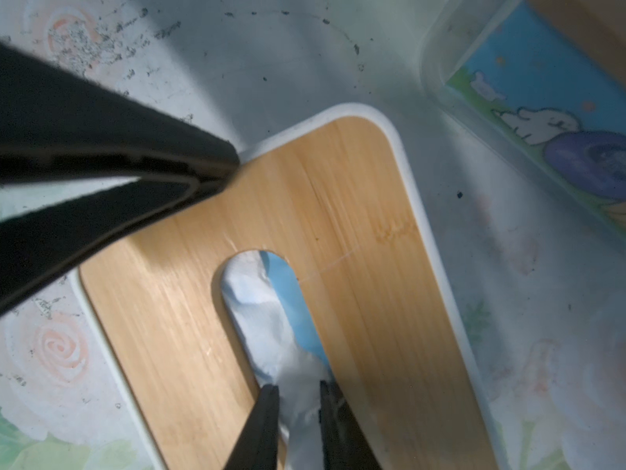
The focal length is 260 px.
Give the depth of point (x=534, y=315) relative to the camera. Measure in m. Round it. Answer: It's about 0.17 m away.
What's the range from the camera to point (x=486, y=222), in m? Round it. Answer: Maybe 0.16 m.
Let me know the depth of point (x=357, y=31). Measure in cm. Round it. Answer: 15 cm from the camera.
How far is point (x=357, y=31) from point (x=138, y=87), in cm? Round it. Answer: They're about 13 cm apart.
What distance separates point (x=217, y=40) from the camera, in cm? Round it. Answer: It's about 15 cm away.
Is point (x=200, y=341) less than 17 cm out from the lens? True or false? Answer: True
